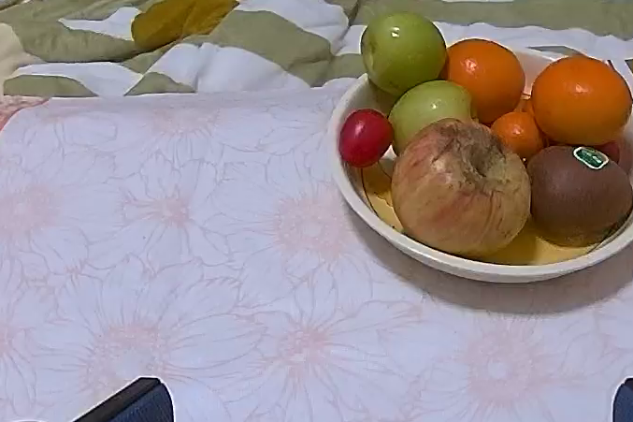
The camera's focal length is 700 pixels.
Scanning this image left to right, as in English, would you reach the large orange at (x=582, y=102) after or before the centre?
After.
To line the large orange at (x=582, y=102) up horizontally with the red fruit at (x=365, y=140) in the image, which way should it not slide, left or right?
Right.
